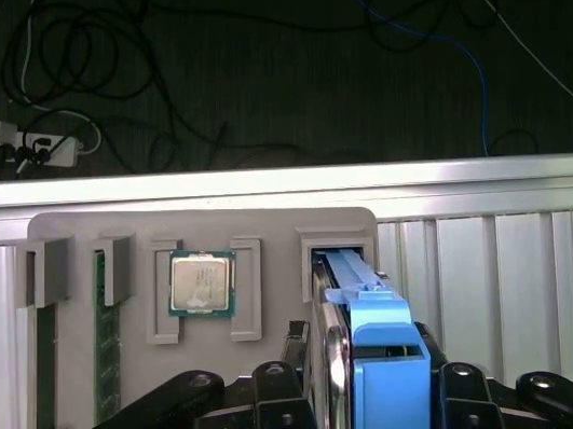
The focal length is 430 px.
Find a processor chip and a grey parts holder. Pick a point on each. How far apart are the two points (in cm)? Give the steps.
Processor chip: at (200, 273), depth ~ 24.4 cm
Grey parts holder: at (272, 243), depth ~ 25.9 cm
Gap in the image plane ~ 4.2 cm
Depth gap = 25.9 - 24.4 = 1.5 cm
Straight-line distance = sqrt(gap in the image plane**2 + depth gap**2) = sqrt(4.2**2 + 1.5**2) = 4.5 cm
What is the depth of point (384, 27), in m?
1.137
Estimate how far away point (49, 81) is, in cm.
107.1
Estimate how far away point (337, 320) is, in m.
0.129
